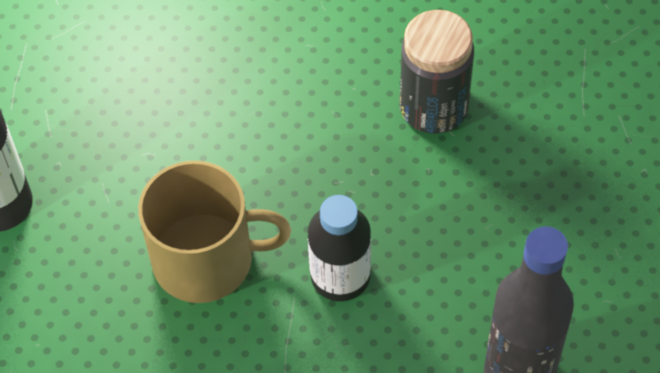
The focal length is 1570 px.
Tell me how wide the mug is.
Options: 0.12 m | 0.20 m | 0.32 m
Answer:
0.12 m
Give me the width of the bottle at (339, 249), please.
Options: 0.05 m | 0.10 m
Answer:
0.05 m
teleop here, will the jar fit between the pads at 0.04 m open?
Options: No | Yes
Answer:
No
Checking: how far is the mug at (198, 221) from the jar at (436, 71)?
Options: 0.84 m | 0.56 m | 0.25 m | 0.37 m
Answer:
0.25 m
